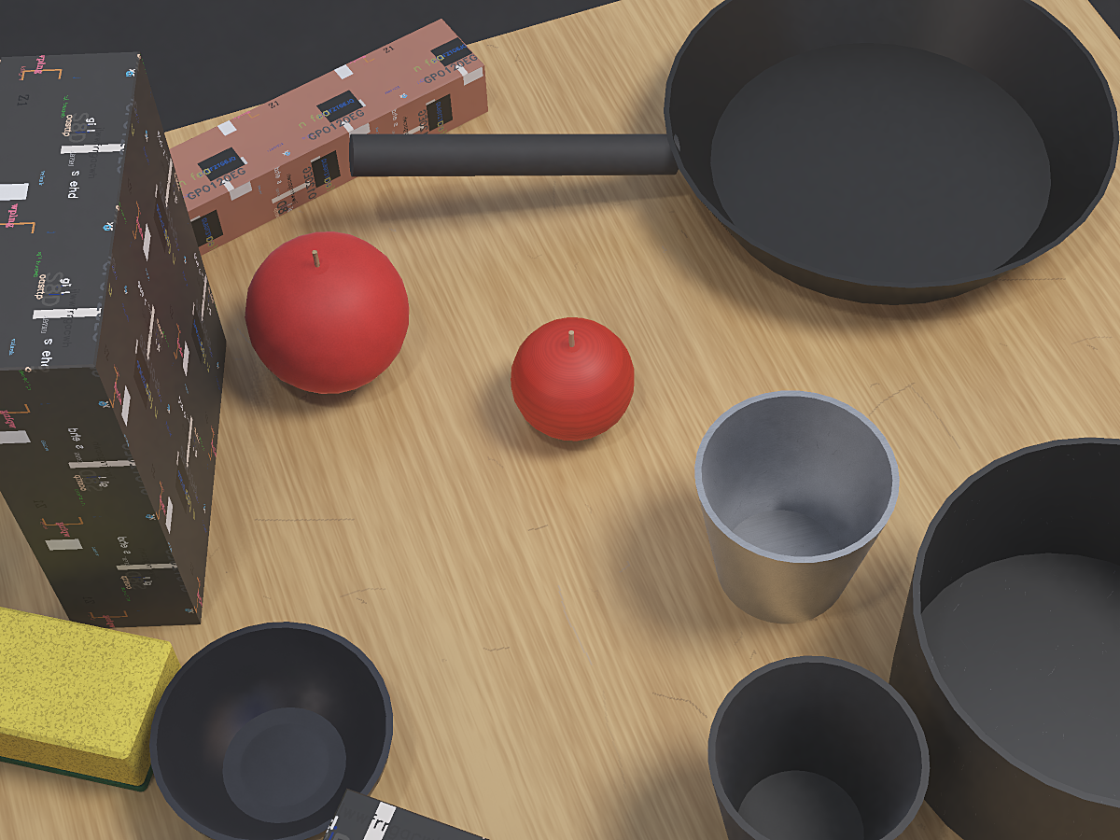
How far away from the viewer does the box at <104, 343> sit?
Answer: 67.5 cm.
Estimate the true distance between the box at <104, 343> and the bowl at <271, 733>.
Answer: Somewhere around 21.3 cm.
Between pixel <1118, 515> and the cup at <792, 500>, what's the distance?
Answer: Around 14.9 cm, point to point.
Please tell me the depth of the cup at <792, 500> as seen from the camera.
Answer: Roughly 85.1 cm from the viewpoint.
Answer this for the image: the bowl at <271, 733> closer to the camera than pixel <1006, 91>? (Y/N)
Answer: Y
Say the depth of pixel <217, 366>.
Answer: That's 89.9 cm.
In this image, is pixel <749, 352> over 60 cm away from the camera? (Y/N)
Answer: Y
